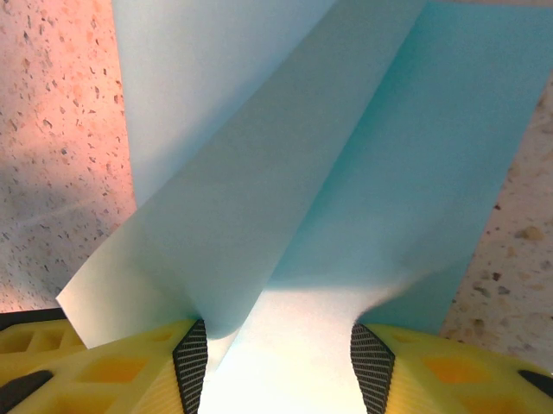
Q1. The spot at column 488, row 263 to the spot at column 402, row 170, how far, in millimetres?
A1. 26

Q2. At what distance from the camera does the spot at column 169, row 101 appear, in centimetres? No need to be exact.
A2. 9

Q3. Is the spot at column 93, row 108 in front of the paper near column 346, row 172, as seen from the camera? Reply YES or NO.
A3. NO

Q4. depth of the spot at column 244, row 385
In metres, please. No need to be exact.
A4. 0.12

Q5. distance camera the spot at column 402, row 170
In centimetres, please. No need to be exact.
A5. 7

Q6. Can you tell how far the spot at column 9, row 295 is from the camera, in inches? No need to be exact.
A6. 8

